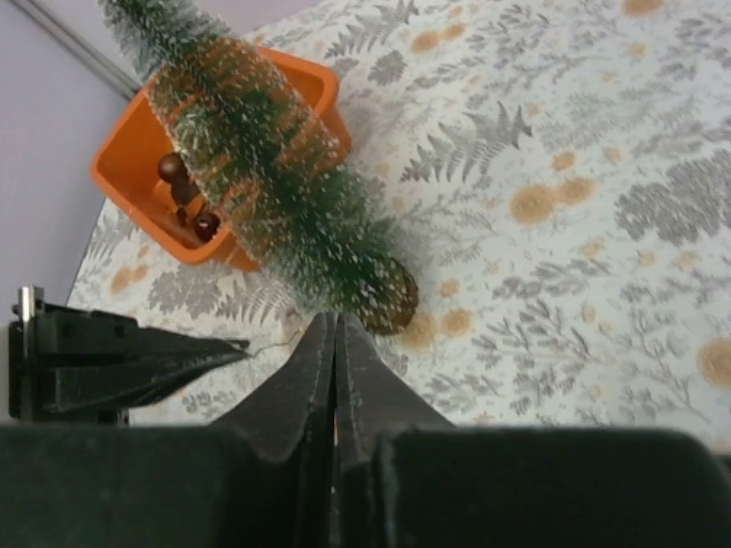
**What depth would a depth sensor at the camera report for the point at (441, 157)?**
65.7 cm

**What depth would a depth sensor at the camera report for the point at (443, 399)?**
53.1 cm

**What depth would a depth sensor at the camera report for the point at (58, 210)?**
98.3 cm

**What depth would a depth sensor at the camera report for the point at (522, 329)?**
52.4 cm

**What depth would a depth sensor at the camera report for the point at (170, 32)?**
38.4 cm

**What depth would a depth sensor at the camera report for the point at (692, 292)?**
47.0 cm

